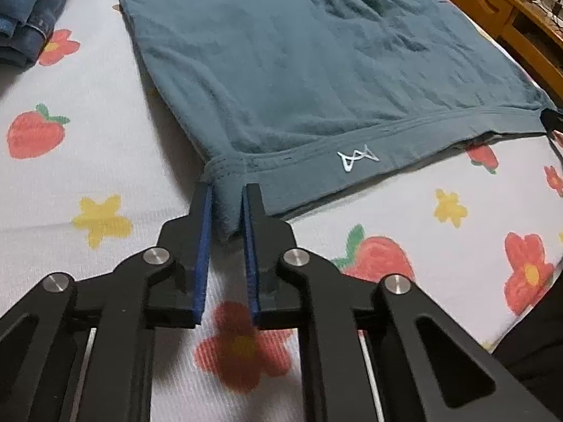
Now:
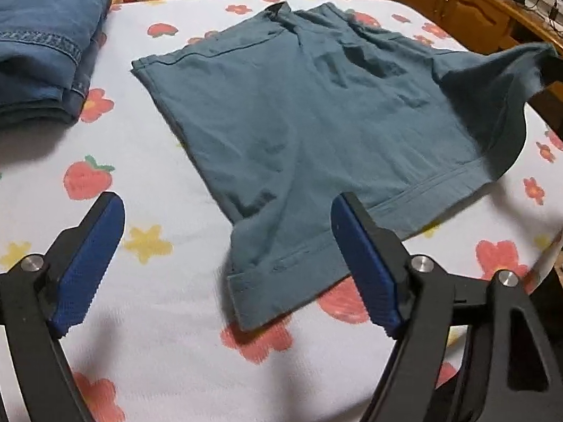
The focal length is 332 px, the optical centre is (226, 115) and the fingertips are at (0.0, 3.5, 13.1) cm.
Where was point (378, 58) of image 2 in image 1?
out of view
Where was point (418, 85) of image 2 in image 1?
[419, 30]
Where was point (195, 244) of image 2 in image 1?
[160, 223]
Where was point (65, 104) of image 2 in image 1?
[19, 42]
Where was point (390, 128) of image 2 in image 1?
[388, 63]
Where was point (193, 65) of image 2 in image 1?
out of view
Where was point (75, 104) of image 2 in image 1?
[32, 44]
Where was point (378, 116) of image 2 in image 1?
[374, 51]
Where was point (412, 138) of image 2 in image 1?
[411, 76]
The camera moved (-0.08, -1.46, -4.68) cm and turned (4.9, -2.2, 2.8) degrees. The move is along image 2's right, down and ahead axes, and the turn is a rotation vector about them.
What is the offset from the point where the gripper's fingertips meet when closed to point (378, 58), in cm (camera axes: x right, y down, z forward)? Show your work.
In image 1: out of view, so can't triangulate
Estimated depth ≈ 30.8 cm
Right of the camera ≈ 15.5 cm
Down from the camera ≈ -5.8 cm
From the fingertips = (right, down, depth) - fingertips = (15.5, -5.8, 30.8) - (0.0, 3.5, 13.1) = (15.5, -9.3, 17.7) cm
Between the fingers? no
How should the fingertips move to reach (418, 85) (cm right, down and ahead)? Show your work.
In image 1: (419, 30)
Lens distortion: too large to triangulate
Estimated depth ≈ 28.7 cm
Right of the camera ≈ 19.1 cm
Down from the camera ≈ -3.0 cm
From the fingertips = (right, down, depth) - fingertips = (19.1, -3.0, 28.7) - (0.0, 3.5, 13.1) = (19.1, -6.5, 15.6) cm
Between the fingers? no
